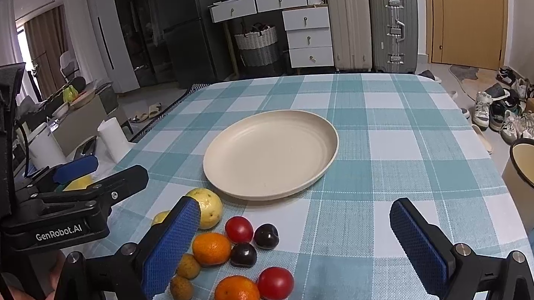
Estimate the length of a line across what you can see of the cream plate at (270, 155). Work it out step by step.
Real size ≈ 19.3 cm
Opposite edges: (204, 173), (338, 137)
Size in pixels = √((338 - 204)² + (173 - 137)²) = 139 px
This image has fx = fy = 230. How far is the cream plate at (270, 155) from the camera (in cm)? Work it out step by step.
Depth = focal length × real size / size in pixels = 230 × 19.3 / 139 = 31.9 cm
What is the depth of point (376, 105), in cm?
42.8
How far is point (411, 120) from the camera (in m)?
0.37
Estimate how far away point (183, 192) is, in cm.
30.2
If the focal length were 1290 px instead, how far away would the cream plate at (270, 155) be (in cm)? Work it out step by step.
Depth = focal length × real size / size in pixels = 1290 × 19.3 / 139 = 179.1 cm
